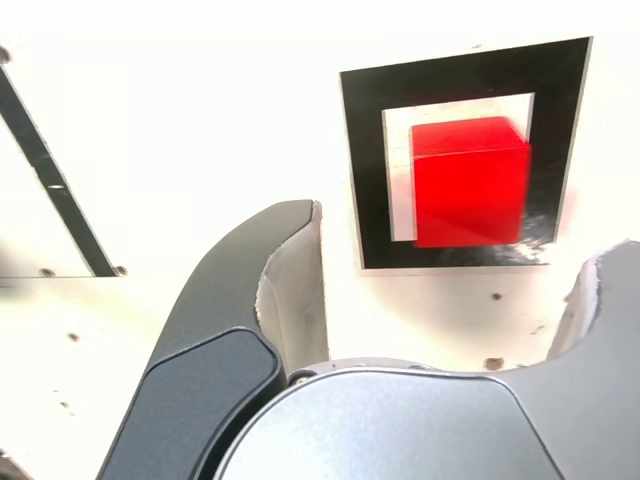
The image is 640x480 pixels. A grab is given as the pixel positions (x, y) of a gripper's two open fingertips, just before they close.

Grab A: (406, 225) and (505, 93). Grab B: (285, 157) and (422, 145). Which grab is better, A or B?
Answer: A

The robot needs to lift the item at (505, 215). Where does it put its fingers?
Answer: [[387, 178], [535, 166]]

